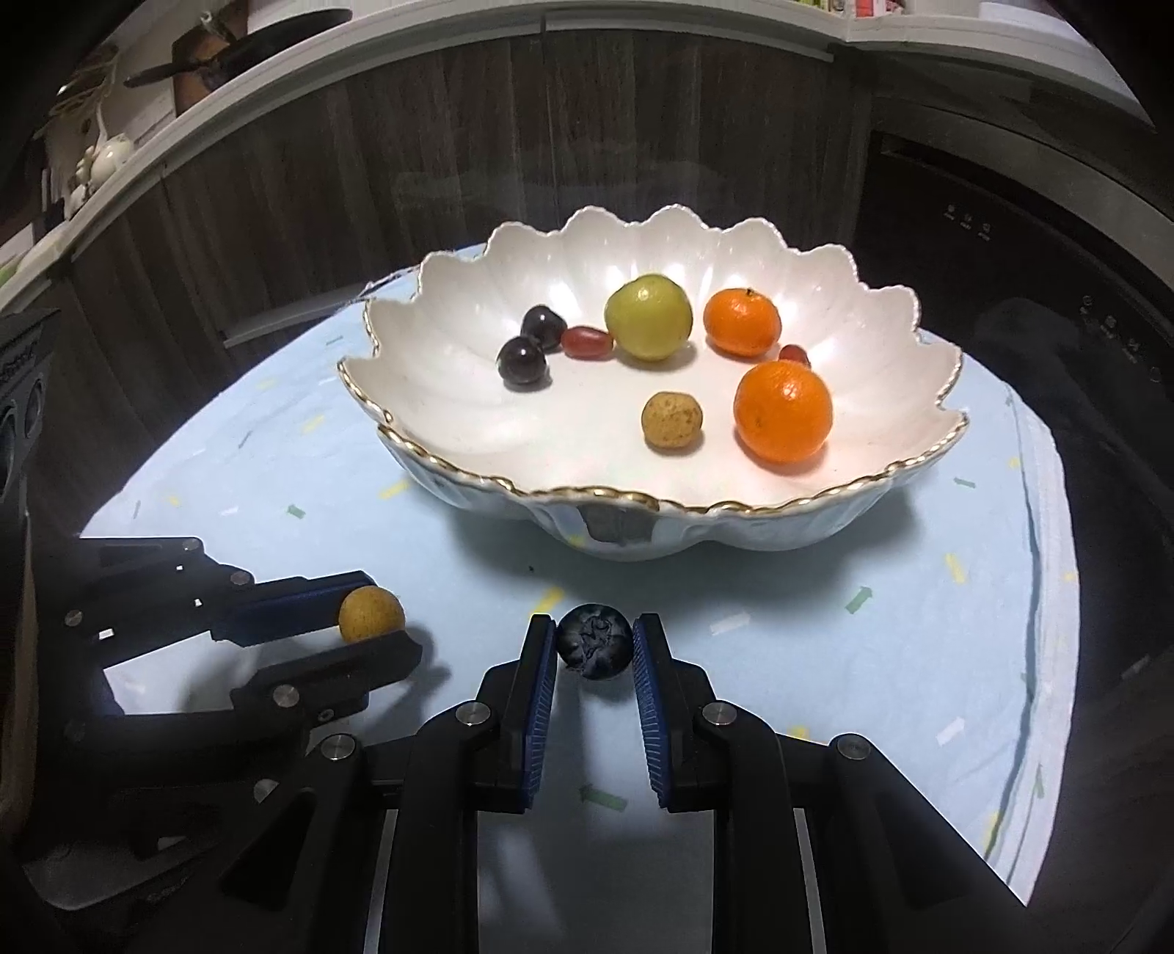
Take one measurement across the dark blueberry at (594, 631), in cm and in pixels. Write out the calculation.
Actual size ≈ 2.1 cm
Edge pixels: (594, 603), (594, 680)
Size in pixels = 680 − 603 = 77 px
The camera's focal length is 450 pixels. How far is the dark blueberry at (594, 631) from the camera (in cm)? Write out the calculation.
Depth = focal length × actual size ÷ size in pixels = 450 × 2.1 ÷ 77 = 12.3 cm
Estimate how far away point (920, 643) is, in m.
0.132
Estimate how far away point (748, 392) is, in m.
0.178
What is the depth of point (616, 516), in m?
0.102
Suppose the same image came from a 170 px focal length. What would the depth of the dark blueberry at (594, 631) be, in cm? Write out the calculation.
Depth = focal length × actual size ÷ size in pixels = 170 × 2.1 ÷ 77 = 4.6 cm
